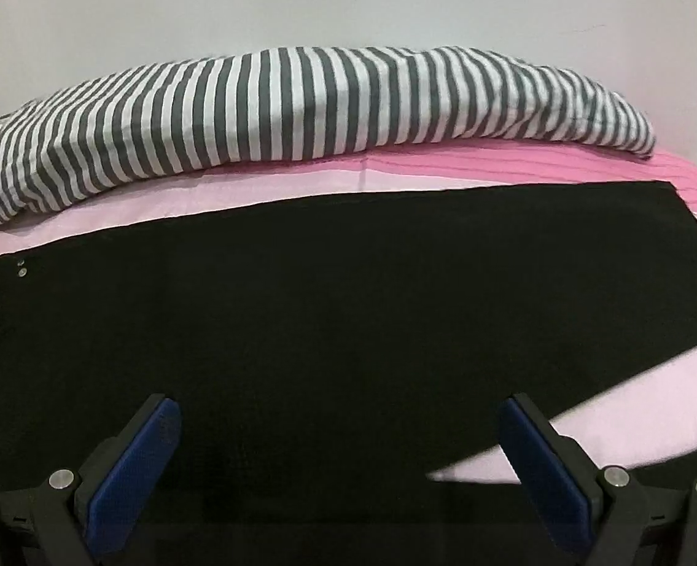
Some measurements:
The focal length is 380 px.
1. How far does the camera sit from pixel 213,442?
The depth of pixel 213,442 is 0.167 metres.
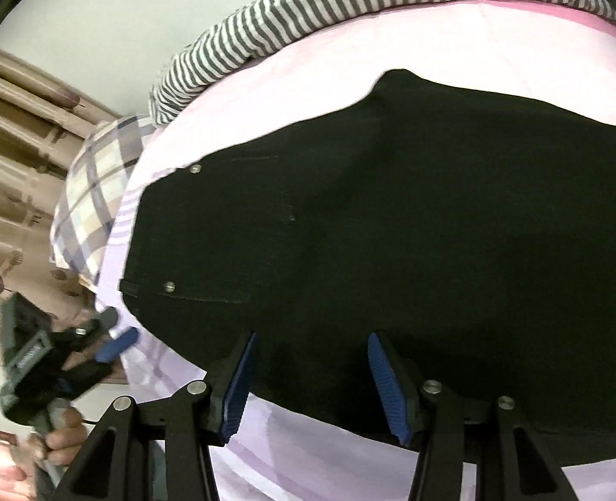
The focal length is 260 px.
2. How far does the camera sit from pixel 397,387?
The depth of pixel 397,387 is 0.073 metres.
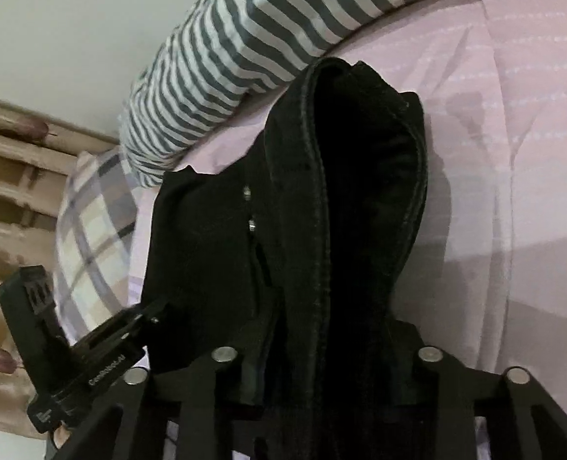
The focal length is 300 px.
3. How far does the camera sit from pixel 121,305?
The depth of pixel 121,305 is 0.524 metres.
